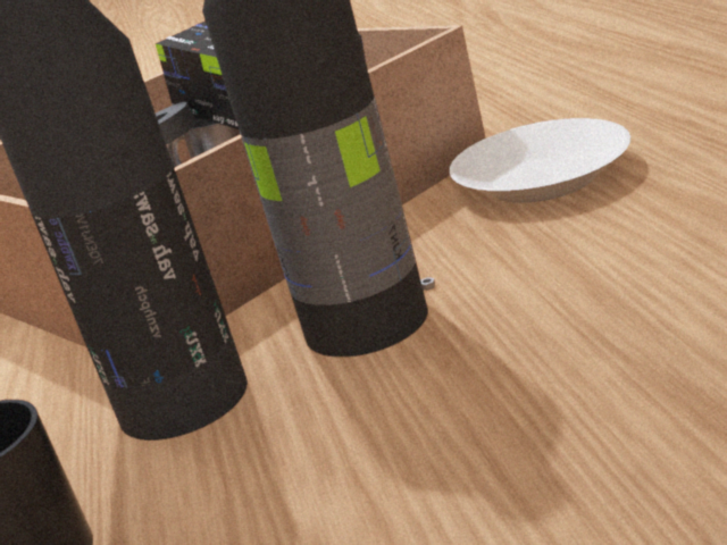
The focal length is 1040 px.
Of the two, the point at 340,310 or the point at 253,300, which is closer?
the point at 340,310

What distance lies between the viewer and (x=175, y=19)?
83.30 inches

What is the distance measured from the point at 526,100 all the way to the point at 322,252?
0.496 metres

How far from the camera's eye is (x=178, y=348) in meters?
0.627

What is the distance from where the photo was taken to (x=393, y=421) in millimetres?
603

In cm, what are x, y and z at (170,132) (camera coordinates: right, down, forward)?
(-16.7, -12.2, 90.4)

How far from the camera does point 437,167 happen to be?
0.925 meters

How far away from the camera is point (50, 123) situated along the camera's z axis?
0.561 meters

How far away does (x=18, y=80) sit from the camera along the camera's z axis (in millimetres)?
553

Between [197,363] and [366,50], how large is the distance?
1.560 feet

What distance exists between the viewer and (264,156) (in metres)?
0.634

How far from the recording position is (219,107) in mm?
918

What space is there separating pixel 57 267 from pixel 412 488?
0.812 feet

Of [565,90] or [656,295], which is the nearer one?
[656,295]

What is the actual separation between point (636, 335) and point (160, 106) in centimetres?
60.9

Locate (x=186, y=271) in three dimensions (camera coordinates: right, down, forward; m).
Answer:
(-0.106, 0.000, 0.623)

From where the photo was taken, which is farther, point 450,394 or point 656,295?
point 656,295
